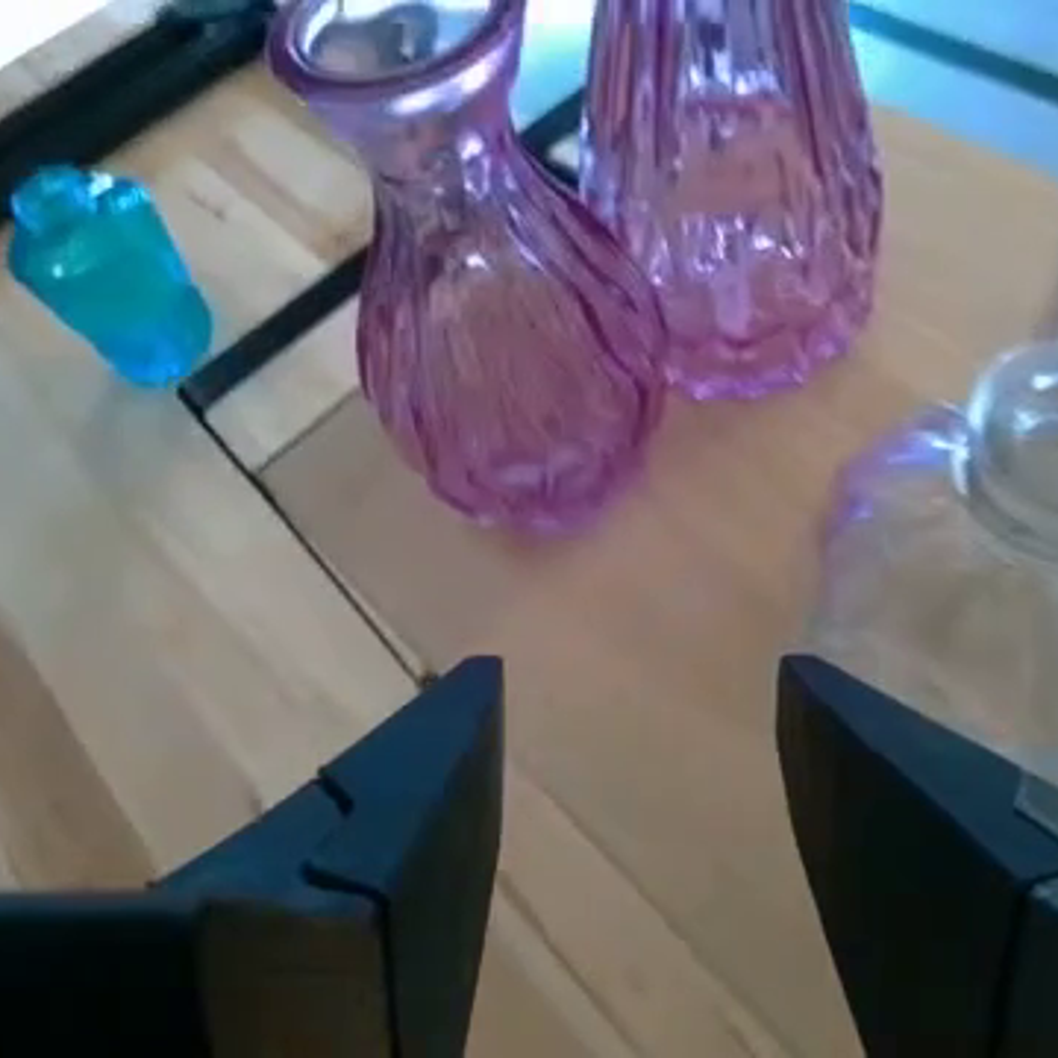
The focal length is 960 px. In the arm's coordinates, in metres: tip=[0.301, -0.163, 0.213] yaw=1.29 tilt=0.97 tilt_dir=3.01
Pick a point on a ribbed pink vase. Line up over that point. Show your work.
Ribbed pink vase: at (515, 336)
Where the gripper would land: (710, 865)
Gap right in the picture ~ -0.022 m
Gap up in the picture ~ 0.076 m
Picture right, in the arm's axes = (cos(yaw), sin(yaw)) = (cos(1.29), sin(1.29)) = (0.277, 0.961)
Picture up, in the arm's axes = (-sin(yaw), cos(yaw)) = (-0.961, 0.277)
Move = gap right * picture right + gap up * picture up = -0.022 * (0.277, 0.961) + 0.076 * (-0.961, 0.277) = (-0.079, 0.000) m
Target = tip + move = (0.301, -0.163) + (-0.079, 0.000) = (0.222, -0.163) m
Length of the move = sqrt((-0.079)**2 + 0.000**2) = 0.079 m
Lined up to begin with (within 0.02 m)? 0.079 >= 0.02, so no
